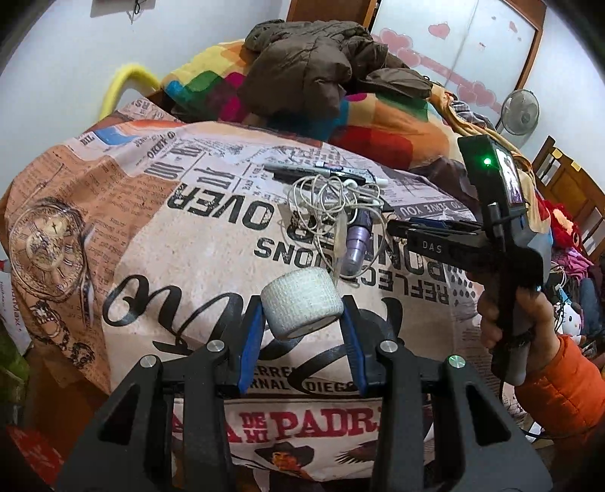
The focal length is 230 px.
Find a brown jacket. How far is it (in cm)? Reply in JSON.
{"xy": [305, 67], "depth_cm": 29.3}
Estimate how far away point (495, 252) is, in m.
0.121
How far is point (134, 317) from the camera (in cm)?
15.5
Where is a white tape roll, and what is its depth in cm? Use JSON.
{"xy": [301, 301], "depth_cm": 9.9}
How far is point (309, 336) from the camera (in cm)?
16.8
